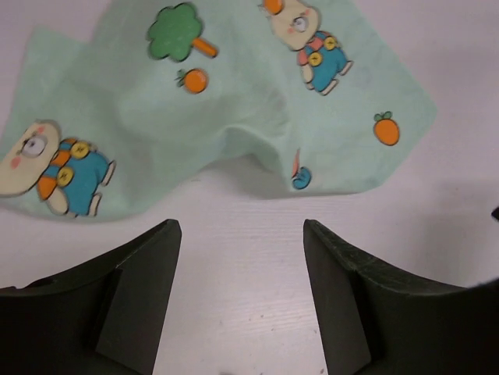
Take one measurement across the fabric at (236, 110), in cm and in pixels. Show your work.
Actual size ≈ 43.4 cm
Endpoints: (12, 110), (435, 110)
Size in pixels = 435 − 12 = 423 px
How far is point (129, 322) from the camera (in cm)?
9.0
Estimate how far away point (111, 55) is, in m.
0.276
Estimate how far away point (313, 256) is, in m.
0.129
